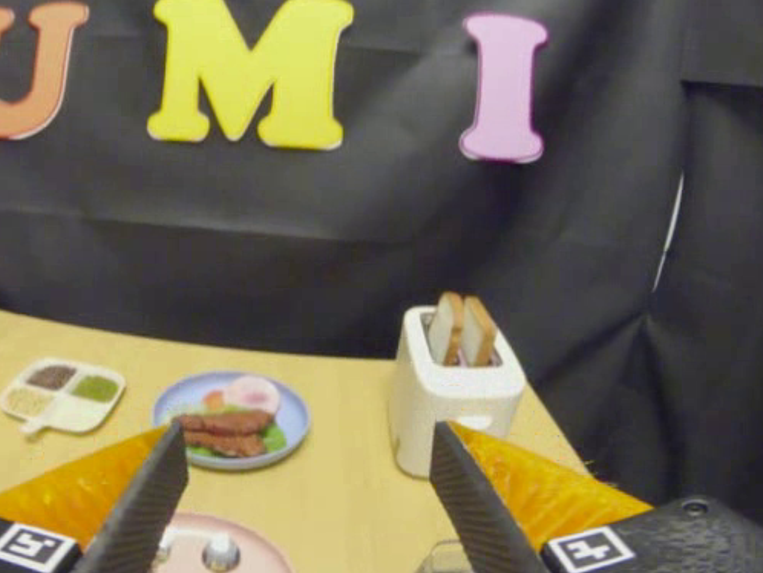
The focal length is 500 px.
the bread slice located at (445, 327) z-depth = 57cm
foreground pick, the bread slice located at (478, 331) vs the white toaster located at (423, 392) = The white toaster
